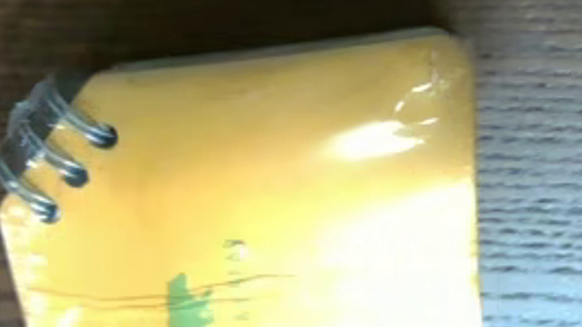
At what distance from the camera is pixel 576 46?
0.397 feet

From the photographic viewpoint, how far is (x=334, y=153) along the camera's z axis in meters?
0.110

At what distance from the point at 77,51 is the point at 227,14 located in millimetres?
27

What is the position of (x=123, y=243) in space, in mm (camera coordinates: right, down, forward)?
(-27, 12, 117)

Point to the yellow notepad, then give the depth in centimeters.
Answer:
(264,251), 11.5 centimeters

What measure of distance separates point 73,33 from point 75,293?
4.4 centimetres

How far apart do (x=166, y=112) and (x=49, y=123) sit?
0.062ft

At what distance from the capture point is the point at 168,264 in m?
0.117

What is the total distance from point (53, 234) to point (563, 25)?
0.305 feet

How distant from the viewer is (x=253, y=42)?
12.1 centimetres

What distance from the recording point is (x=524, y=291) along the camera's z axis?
142mm

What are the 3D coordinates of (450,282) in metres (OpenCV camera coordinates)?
(0.026, 0.019, 0.117)

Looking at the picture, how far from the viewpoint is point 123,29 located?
12.1cm

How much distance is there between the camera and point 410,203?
0.368 feet

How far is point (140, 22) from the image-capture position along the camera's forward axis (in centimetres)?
12.0
